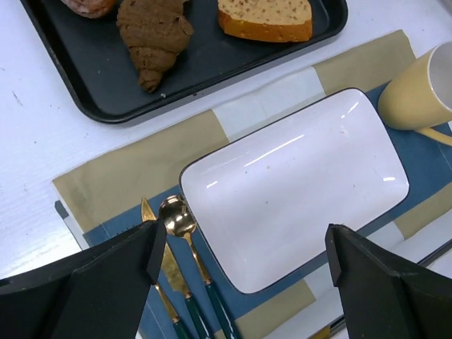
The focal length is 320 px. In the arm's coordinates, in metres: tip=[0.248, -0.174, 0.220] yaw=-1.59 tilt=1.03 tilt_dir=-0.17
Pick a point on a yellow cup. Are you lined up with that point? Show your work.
Yellow cup: pixel (417, 96)
Where the gripper would land if lowered straight down: (207, 234)
Offset right in the picture ~ 0.213 m
Offset up in the picture ~ 0.149 m
Picture right, in the arm's axes = (cos(yaw), sin(yaw)) = (cos(-1.59), sin(-1.59)) = (-0.019, -1.000)
Picture up, in the arm's axes = (-sin(yaw), cos(yaw)) = (1.000, -0.019)
Move = offset right * picture right + offset up * picture up = 0.213 * (-0.019, -1.000) + 0.149 * (1.000, -0.019) = (0.145, -0.216) m
Goal = tip + move = (0.248, -0.174) + (0.145, -0.216) = (0.393, -0.390) m
Length of the move = sqrt(0.145**2 + (-0.216)**2) = 0.260 m
Lined up (within 0.02 m)? 0.260 >= 0.02, so no
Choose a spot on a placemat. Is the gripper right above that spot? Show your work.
Placemat: pixel (121, 177)
Where the gripper would land if lowered straight down: (207, 234)
Offset right in the picture ~ -0.090 m
Offset up in the picture ~ 0.057 m
Picture right, in the arm's axes = (cos(yaw), sin(yaw)) = (cos(-1.59), sin(-1.59)) = (-0.019, -1.000)
Picture up, in the arm's axes = (-sin(yaw), cos(yaw)) = (1.000, -0.019)
Move = offset right * picture right + offset up * picture up = -0.090 * (-0.019, -1.000) + 0.057 * (1.000, -0.019) = (0.059, 0.089) m
Goal = tip + move = (0.248, -0.174) + (0.059, 0.089) = (0.307, -0.085) m
Length of the move = sqrt(0.059**2 + 0.089**2) = 0.107 m
Lined up (within 0.02 m)? 0.107 >= 0.02, so no
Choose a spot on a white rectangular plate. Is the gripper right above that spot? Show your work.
White rectangular plate: pixel (296, 184)
Where the gripper would land if lowered straight down: (207, 234)
Offset right in the picture ~ 0.102 m
Offset up in the picture ~ 0.059 m
Picture right, in the arm's axes = (cos(yaw), sin(yaw)) = (cos(-1.59), sin(-1.59)) = (-0.019, -1.000)
Picture up, in the arm's axes = (-sin(yaw), cos(yaw)) = (1.000, -0.019)
Move = offset right * picture right + offset up * picture up = 0.102 * (-0.019, -1.000) + 0.059 * (1.000, -0.019) = (0.057, -0.103) m
Goal = tip + move = (0.248, -0.174) + (0.057, -0.103) = (0.305, -0.277) m
Length of the move = sqrt(0.057**2 + (-0.103)**2) = 0.118 m
Lined up (within 0.02 m)? 0.118 >= 0.02, so no
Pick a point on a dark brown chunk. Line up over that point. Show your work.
Dark brown chunk: pixel (153, 41)
Where the gripper would land if lowered straight down: (207, 234)
Offset right in the picture ~ -0.064 m
Offset up in the picture ~ 0.191 m
Picture right, in the arm's axes = (cos(yaw), sin(yaw)) = (cos(-1.59), sin(-1.59)) = (-0.019, -1.000)
Picture up, in the arm's axes = (-sin(yaw), cos(yaw)) = (1.000, -0.019)
Move = offset right * picture right + offset up * picture up = -0.064 * (-0.019, -1.000) + 0.191 * (1.000, -0.019) = (0.192, 0.060) m
Goal = tip + move = (0.248, -0.174) + (0.192, 0.060) = (0.440, -0.114) m
Length of the move = sqrt(0.192**2 + 0.060**2) = 0.201 m
Lined up to begin with (within 0.02 m)? 0.201 >= 0.02, so no
